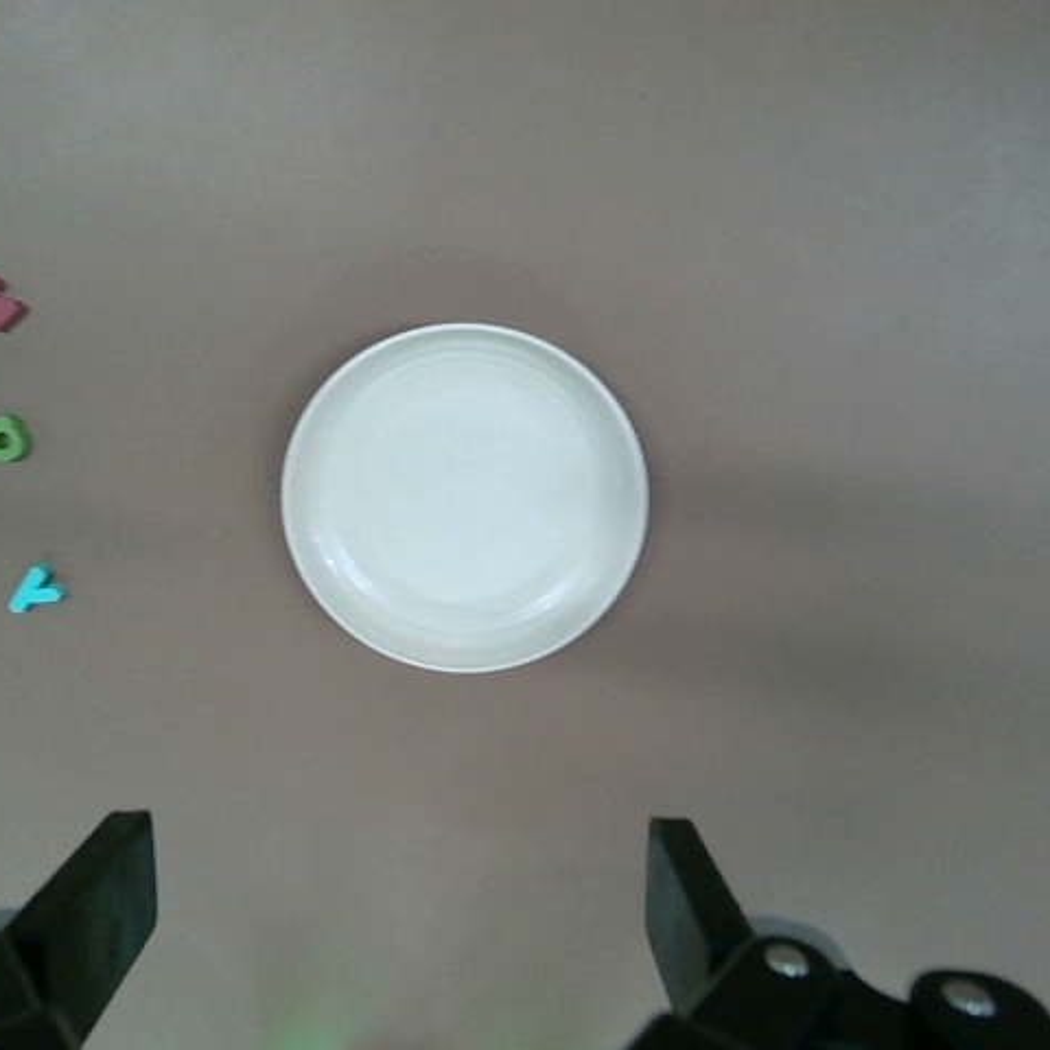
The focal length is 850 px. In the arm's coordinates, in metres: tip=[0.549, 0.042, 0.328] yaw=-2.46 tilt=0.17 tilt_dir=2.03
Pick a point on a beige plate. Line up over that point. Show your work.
Beige plate: at (467, 497)
Spot straight below the gripper: (461, 470)
Error right in the picture ≈ 0.002 m
Error up in the picture ≈ -0.016 m
Picture right, in the arm's axes = (cos(yaw), sin(yaw)) = (cos(-2.46), sin(-2.46)) = (-0.777, -0.630)
Picture up, in the arm's axes = (-sin(yaw), cos(yaw)) = (0.630, -0.777)
Move = error right · picture right + error up · picture up = 0.002 · (-0.777, -0.630) + (-0.016) · (0.630, -0.777) = (-0.012, 0.011) m
New position = tip + move = (0.549, 0.042) + (-0.012, 0.011) = (0.537, 0.053) m
Length of the move = √((-0.012)² + 0.011²) = 0.016 m
Lined up before moving (within 0.02 m)? 0.016 < 0.02, so yes
